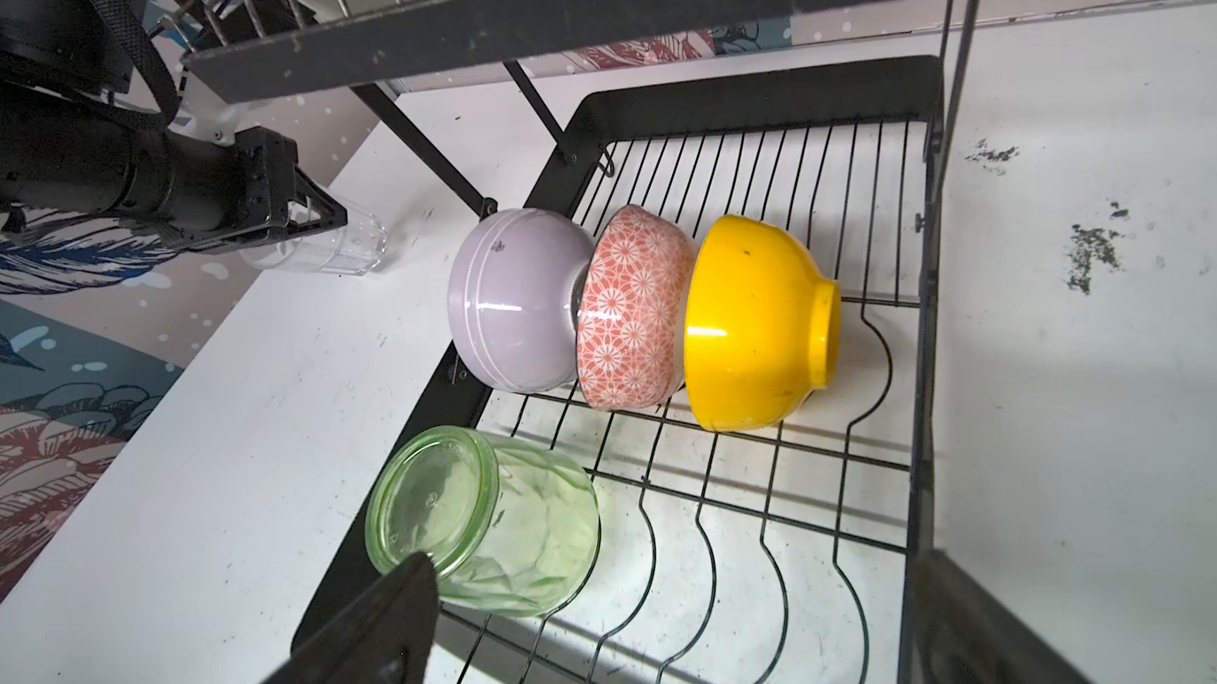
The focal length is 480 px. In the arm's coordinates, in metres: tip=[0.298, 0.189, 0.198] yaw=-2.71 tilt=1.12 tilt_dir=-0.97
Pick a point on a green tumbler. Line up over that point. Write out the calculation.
Green tumbler: pixel (498, 522)
Spot straight below the gripper: (793, 626)
Offset right in the image ≈ -0.108 m
Offset up in the image ≈ 0.035 m
Image right, in the arm's axes = (cos(yaw), sin(yaw)) = (cos(-2.71), sin(-2.71)) = (-0.908, -0.418)
Image up, in the arm's axes = (-sin(yaw), cos(yaw)) = (0.418, -0.908)
Move = offset right × image right + offset up × image up = -0.108 × (-0.908, -0.418) + 0.035 × (0.418, -0.908) = (0.113, 0.013) m
Target = tip + move = (0.298, 0.189) + (0.113, 0.013) = (0.411, 0.202) m
Length of the move = √(0.113² + 0.013²) = 0.114 m
Lined up before moving (within 0.02 m)? 0.114 ≥ 0.02, so no
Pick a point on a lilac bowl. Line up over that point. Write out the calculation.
Lilac bowl: pixel (514, 295)
Spot straight below the gripper: (793, 626)
Offset right in the image ≈ -0.116 m
Offset up in the image ≈ 0.143 m
Image right, in the arm's axes = (cos(yaw), sin(yaw)) = (cos(-2.71), sin(-2.71)) = (-0.908, -0.418)
Image up, in the arm's axes = (-sin(yaw), cos(yaw)) = (0.418, -0.908)
Move = offset right × image right + offset up × image up = -0.116 × (-0.908, -0.418) + 0.143 × (0.418, -0.908) = (0.165, -0.081) m
Target = tip + move = (0.298, 0.189) + (0.165, -0.081) = (0.463, 0.108) m
Length of the move = √(0.165² + (-0.081)²) = 0.184 m
Lined up before moving (within 0.02 m)? 0.184 ≥ 0.02, so no
